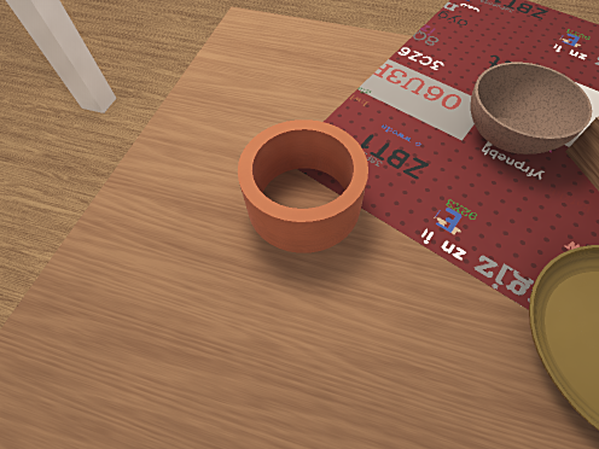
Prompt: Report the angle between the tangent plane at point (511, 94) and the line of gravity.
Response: 38 deg.

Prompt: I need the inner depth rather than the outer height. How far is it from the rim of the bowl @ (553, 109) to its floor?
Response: 4.2 cm.

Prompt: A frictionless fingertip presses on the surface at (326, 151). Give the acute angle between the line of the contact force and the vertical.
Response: 90 deg.

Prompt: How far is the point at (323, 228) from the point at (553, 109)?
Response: 26.1 cm.

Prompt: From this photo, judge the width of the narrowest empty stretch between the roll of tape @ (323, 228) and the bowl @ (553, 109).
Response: 11.6 cm.

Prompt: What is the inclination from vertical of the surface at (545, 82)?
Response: 11 deg.

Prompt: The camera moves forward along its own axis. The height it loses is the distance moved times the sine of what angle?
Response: 59 deg.

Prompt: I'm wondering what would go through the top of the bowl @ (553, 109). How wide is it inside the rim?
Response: 9.2 cm.

